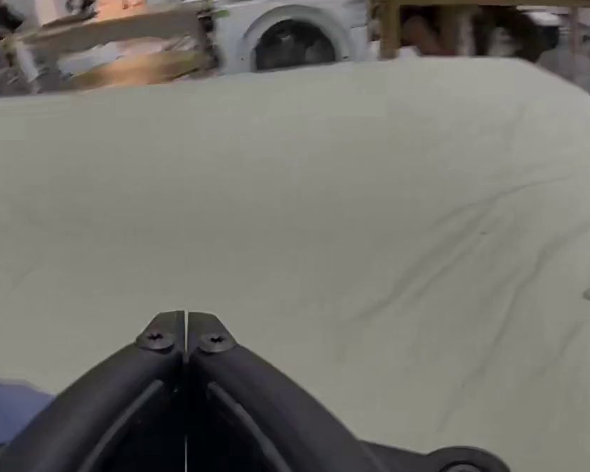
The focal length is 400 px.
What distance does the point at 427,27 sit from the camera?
77.79 inches

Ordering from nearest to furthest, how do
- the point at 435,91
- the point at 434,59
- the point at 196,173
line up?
the point at 196,173 < the point at 435,91 < the point at 434,59

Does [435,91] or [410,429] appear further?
[435,91]

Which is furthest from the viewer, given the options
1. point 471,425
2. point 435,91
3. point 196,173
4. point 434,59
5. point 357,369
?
point 434,59

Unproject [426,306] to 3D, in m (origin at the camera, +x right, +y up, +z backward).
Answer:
(0.119, -0.066, -0.357)

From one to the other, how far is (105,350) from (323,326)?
0.18m

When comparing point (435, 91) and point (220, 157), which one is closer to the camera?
point (220, 157)

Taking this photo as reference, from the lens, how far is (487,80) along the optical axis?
2.900 ft

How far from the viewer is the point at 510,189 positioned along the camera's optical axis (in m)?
0.50

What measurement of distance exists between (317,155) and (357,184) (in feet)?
0.33

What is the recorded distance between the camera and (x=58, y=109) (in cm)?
86.1

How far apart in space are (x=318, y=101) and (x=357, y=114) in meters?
0.12

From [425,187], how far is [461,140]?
0.17 metres

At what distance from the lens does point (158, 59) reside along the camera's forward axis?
191.1cm

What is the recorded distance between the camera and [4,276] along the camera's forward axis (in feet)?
1.20

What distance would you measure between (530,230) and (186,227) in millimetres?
401

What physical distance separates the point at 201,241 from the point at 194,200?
0.295 feet

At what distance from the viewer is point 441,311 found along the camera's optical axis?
0.35 metres

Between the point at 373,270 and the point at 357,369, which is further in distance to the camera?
the point at 373,270

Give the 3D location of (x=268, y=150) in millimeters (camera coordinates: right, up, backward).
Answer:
(-40, 132, -620)

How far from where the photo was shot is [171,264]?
40.3cm

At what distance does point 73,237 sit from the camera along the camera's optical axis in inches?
17.01

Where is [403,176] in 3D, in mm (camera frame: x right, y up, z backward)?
(150, 75, -541)
